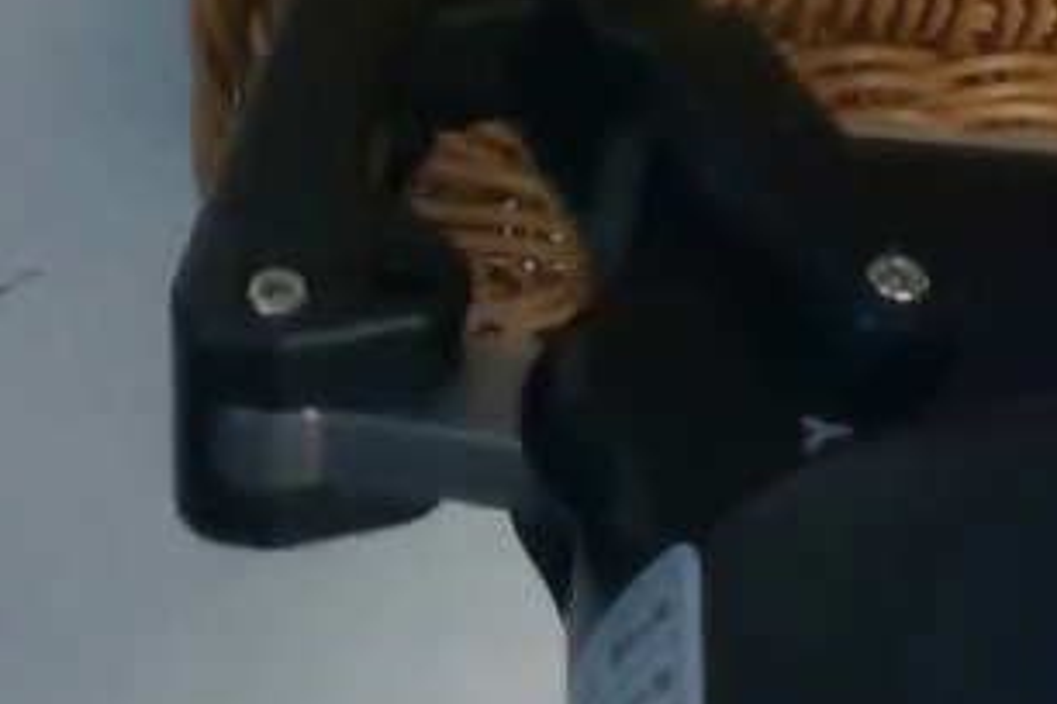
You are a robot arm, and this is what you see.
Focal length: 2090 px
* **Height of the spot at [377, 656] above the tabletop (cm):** 0
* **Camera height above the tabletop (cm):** 30
